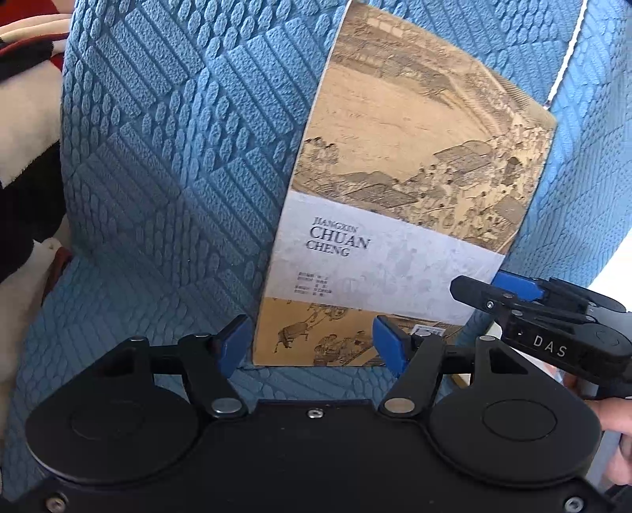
* **foreground pick, pixel (256, 241) vs pixel (399, 154):** pixel (399, 154)
* **estimated depth of pixel (404, 310):** 24.1 cm
* **pixel (504, 218) depth estimate:** 21.3 cm
* **estimated depth of pixel (209, 124):** 17.6 cm
